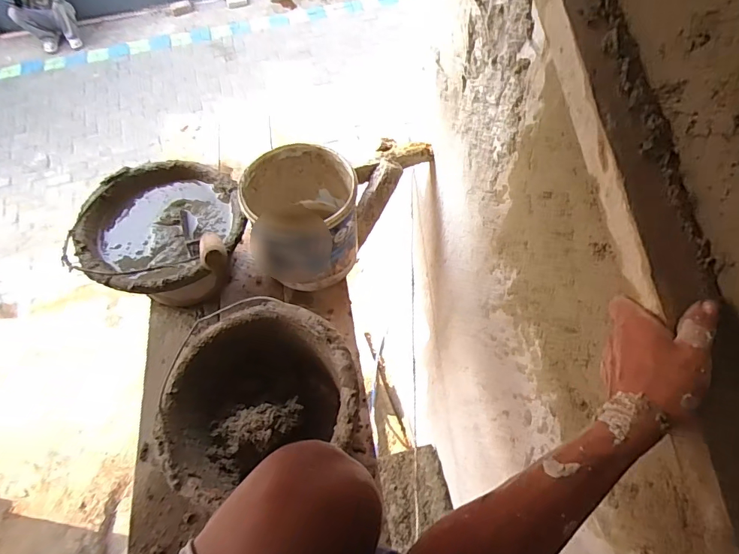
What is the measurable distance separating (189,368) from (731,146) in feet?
2.018

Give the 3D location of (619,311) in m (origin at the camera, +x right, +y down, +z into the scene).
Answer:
(0.224, 0.031, 0.398)

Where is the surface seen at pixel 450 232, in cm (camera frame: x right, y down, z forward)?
(19.6, -10.7, 106.2)

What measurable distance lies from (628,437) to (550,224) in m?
0.348

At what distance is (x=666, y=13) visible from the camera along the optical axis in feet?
1.229

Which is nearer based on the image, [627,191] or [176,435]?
[627,191]

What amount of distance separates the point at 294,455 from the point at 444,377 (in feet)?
3.788

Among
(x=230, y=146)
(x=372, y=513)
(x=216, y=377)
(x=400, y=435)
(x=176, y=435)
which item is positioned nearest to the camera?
(x=372, y=513)

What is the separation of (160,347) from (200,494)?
0.329 metres

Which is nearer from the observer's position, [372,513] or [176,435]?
[372,513]

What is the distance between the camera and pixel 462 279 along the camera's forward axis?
1.045 metres

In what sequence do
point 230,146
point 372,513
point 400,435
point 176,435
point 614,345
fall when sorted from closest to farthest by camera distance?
point 372,513 < point 614,345 < point 176,435 < point 230,146 < point 400,435

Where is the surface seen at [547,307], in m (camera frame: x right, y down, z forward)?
(0.273, 0.047, 0.678)

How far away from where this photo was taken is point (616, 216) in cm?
40.0

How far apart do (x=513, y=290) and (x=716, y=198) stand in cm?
43.5

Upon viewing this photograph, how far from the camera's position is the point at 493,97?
0.732 meters

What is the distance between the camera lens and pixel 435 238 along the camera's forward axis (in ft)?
4.011

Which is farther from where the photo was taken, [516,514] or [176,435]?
[176,435]

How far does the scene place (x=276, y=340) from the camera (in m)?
0.649

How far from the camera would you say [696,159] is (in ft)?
1.225

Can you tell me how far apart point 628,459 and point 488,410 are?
74.4 cm

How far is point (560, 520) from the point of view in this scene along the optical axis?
1.118 ft

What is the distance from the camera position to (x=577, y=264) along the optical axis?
1.900ft
